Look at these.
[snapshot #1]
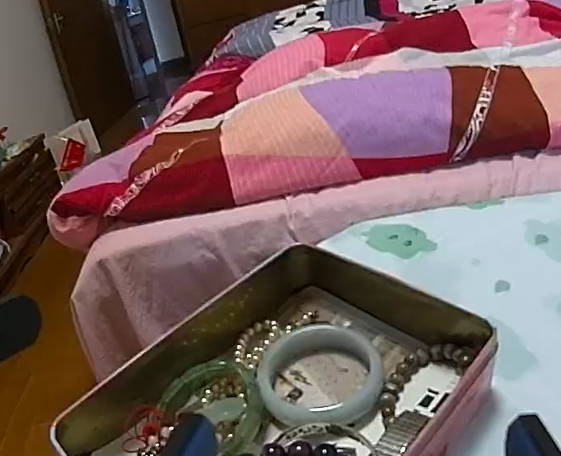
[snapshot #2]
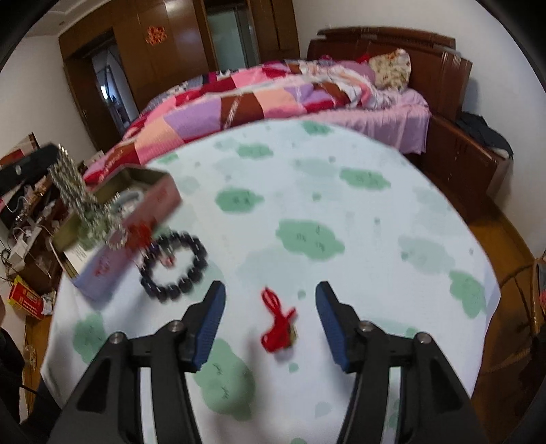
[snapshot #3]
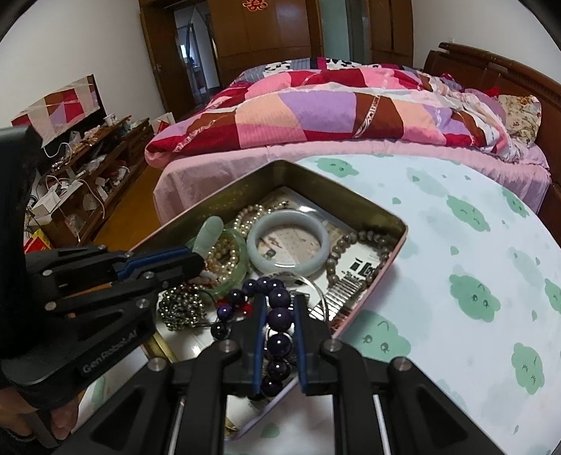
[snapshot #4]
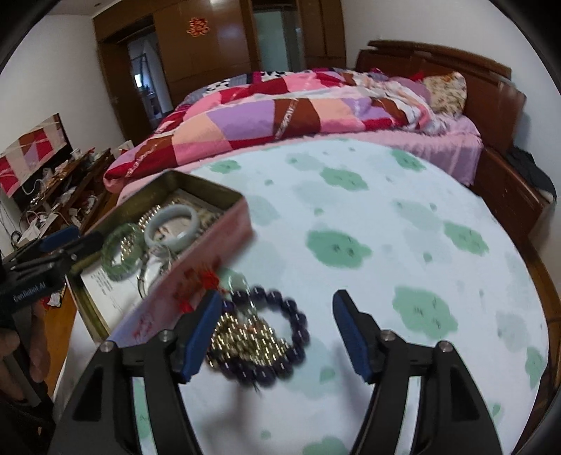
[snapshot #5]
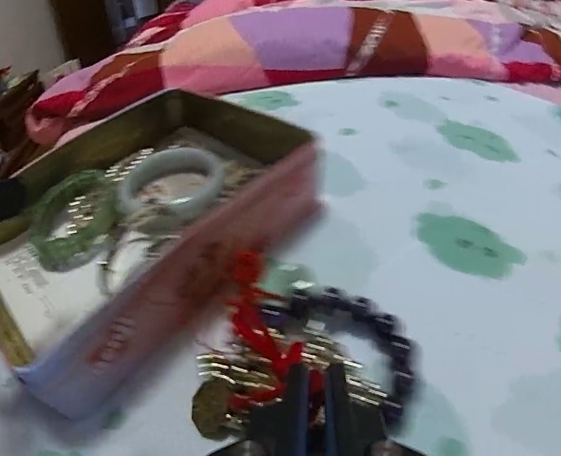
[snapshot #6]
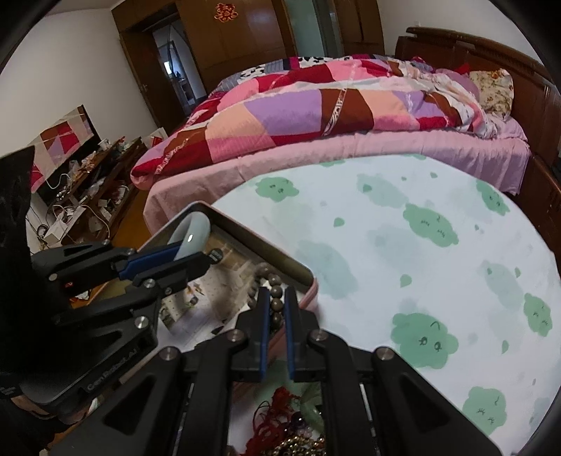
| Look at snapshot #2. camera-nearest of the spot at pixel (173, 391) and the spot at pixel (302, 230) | spot at pixel (173, 391) |
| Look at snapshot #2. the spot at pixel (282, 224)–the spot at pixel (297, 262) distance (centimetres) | 5.1 |
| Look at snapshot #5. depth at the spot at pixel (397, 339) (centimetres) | 15.8 |
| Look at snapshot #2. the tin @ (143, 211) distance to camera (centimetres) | 23.4 |
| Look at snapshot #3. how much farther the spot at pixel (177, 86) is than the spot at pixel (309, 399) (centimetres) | 275.9 |
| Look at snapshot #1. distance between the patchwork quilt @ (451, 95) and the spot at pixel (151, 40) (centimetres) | 450.8 |
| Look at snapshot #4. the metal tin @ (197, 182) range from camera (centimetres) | 25.3 |
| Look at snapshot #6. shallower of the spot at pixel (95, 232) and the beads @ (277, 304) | beads @ (277, 304) |
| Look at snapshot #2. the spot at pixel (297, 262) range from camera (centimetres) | 19.2 |
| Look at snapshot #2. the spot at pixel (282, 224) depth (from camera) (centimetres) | 22.5 |
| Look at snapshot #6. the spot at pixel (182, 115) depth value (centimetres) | 327.6 |
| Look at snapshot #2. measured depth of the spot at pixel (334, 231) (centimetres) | 20.6 |
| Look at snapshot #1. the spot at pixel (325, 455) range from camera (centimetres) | 23.1 |
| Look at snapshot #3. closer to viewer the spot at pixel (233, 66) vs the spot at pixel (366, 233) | spot at pixel (366, 233) |
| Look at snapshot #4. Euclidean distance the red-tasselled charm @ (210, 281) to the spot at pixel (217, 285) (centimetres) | 0.8 |
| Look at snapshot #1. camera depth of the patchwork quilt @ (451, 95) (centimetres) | 81.3 |
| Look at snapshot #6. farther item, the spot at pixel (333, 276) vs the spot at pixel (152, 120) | spot at pixel (152, 120) |
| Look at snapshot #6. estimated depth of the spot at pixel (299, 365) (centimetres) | 6.8 |
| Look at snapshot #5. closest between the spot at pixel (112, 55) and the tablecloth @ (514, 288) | tablecloth @ (514, 288) |
